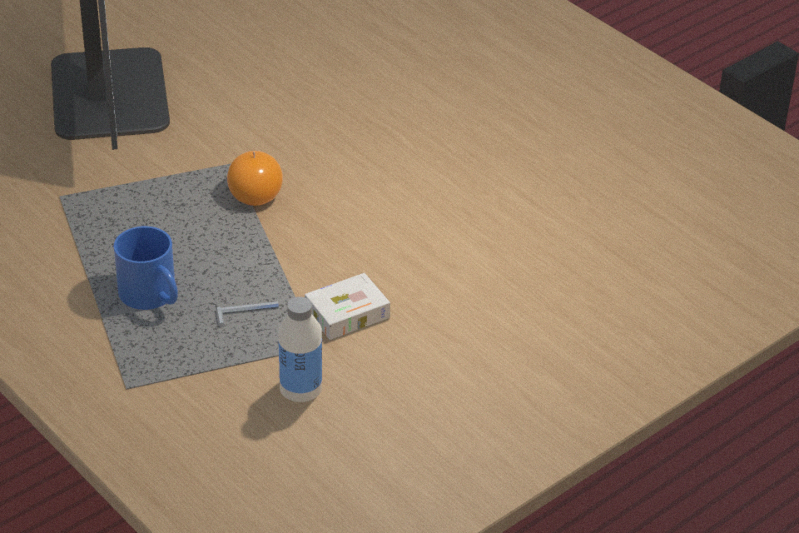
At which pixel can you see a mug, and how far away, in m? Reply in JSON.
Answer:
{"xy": [145, 268], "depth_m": 2.448}

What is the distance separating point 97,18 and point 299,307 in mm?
689

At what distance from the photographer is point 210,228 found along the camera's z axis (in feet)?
8.617

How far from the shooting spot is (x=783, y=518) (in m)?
3.267

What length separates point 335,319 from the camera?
244.9 cm

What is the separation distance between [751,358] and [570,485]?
12.88 inches

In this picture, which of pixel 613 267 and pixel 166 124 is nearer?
pixel 613 267

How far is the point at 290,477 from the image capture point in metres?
2.271

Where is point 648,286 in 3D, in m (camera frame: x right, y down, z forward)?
(0.338, 0.028, 2.556)

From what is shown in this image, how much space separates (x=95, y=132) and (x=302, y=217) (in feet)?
1.182

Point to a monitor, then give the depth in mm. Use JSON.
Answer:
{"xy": [89, 87], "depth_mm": 2824}

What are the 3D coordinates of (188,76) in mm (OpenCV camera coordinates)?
(-326, -294, 2914)

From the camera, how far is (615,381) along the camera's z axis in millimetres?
2413

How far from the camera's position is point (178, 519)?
87.23 inches

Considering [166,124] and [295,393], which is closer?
[295,393]

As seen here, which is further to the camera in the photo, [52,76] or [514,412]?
[52,76]

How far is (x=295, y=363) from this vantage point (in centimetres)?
232.8

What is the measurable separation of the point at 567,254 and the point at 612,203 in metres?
0.136

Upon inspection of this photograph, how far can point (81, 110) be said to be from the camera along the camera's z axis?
282.1 centimetres
